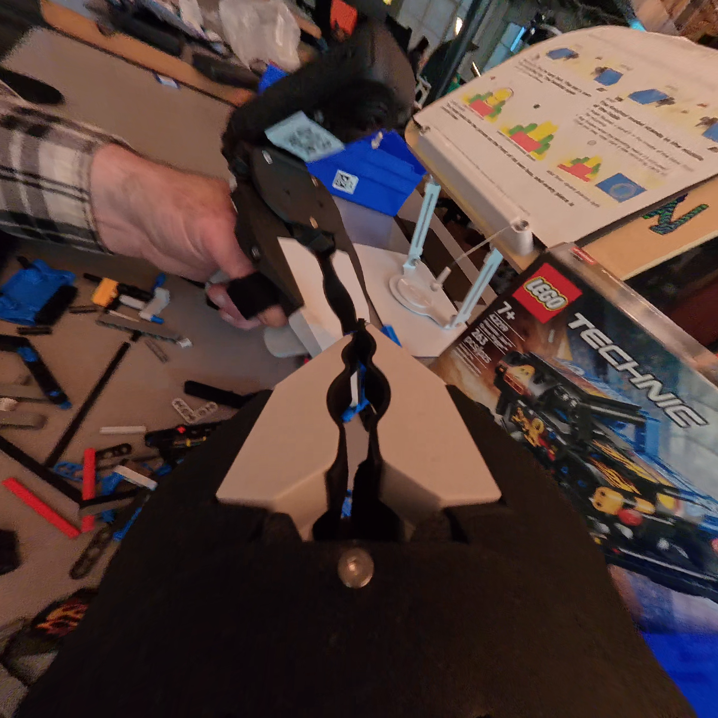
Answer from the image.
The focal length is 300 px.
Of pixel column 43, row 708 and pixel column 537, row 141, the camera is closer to pixel column 43, row 708.
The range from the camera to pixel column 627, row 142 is 28 centimeters.
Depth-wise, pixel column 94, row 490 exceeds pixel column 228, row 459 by 10 centimeters.
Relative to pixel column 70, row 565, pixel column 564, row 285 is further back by 4 centimeters.
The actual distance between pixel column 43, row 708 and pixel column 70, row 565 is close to 17 centimeters.
